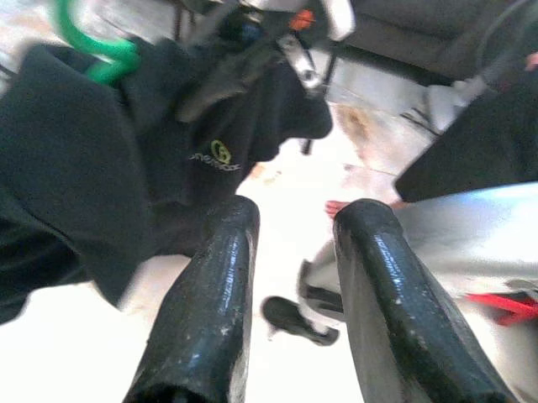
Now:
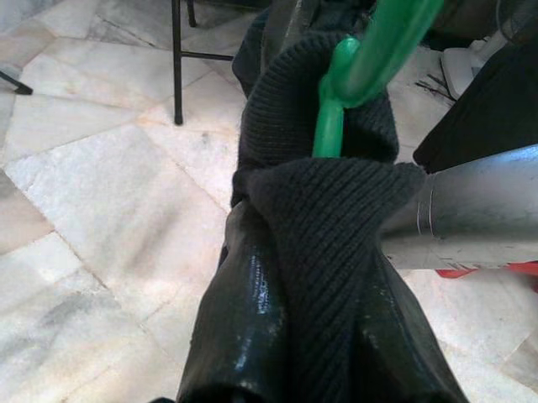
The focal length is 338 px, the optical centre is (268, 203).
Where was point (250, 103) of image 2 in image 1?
moved
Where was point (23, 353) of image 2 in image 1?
out of view
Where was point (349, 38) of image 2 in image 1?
moved
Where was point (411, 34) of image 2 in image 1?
moved
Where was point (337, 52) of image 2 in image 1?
moved
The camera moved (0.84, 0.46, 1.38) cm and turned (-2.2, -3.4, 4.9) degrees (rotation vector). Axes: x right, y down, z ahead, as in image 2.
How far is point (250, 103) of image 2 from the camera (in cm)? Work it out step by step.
Match in image 1: it moved, so can't triangulate
Depth ~ 7.9 cm
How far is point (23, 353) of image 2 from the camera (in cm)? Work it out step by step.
Match in image 1: out of view, so can't triangulate
Depth ~ 62.8 cm
